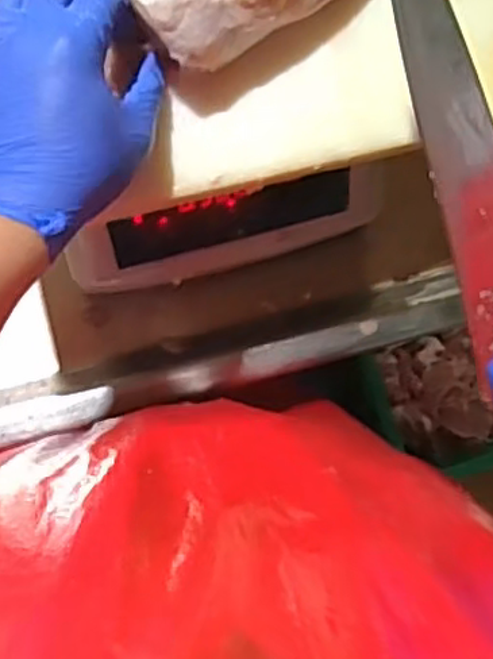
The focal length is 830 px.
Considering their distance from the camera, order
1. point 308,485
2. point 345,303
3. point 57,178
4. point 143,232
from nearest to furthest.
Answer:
point 308,485 → point 57,178 → point 143,232 → point 345,303

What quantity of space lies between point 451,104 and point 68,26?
0.176 metres

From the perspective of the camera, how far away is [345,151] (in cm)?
44.6

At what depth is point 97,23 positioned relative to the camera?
0.369 metres

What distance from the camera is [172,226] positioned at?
0.549 m

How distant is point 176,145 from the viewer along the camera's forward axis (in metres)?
0.435

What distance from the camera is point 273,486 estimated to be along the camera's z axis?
1.062ft

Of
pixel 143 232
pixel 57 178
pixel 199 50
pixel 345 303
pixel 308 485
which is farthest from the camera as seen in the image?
pixel 345 303

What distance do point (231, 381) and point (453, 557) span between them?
0.295m

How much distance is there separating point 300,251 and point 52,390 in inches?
8.08

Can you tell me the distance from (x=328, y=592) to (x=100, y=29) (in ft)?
0.850

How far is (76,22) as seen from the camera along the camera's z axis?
14.54 inches

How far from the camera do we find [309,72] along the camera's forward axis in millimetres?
449

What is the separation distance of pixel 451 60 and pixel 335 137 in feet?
0.329

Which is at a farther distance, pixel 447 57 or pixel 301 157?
pixel 301 157

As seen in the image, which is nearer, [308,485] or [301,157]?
[308,485]

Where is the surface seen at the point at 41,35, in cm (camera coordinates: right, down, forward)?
(-9.5, -13.5, 37.0)

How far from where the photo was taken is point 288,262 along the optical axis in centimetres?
61.1

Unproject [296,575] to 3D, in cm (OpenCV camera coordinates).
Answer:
(1.5, 7.6, 26.8)

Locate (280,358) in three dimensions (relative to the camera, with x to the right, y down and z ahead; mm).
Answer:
(24, 20, 593)

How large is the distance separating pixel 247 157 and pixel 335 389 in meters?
0.481

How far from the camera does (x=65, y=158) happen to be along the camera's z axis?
37.1 cm

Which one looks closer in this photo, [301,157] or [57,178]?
[57,178]
